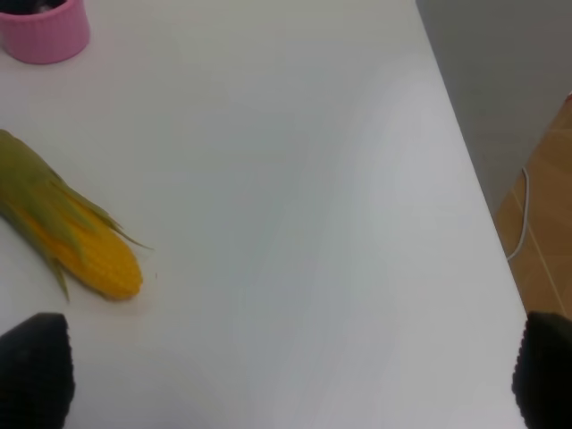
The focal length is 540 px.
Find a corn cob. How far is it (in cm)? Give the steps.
Position in the image: (70, 231)
Edge pixels: (34, 248), (82, 196)
Size in the image = √((82 - 34)² + (248 - 196)²) = 71 px
Real size ≈ 5.2 cm
Depth = focal length × real size / size in the image = 540 × 5.2 / 71 = 39.5 cm
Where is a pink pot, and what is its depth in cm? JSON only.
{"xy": [46, 37], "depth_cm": 50.6}
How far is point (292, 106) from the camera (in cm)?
51.9
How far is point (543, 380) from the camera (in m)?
0.110
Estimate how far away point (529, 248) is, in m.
1.289
